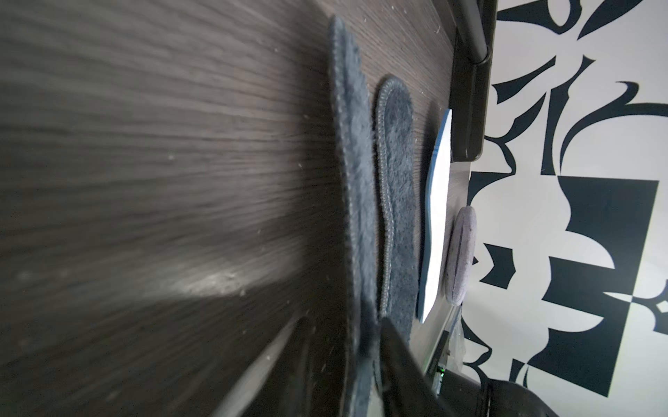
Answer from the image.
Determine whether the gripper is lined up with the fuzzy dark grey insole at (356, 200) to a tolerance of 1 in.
nope

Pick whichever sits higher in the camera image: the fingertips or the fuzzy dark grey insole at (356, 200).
the fuzzy dark grey insole at (356, 200)

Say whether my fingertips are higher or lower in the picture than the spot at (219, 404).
higher

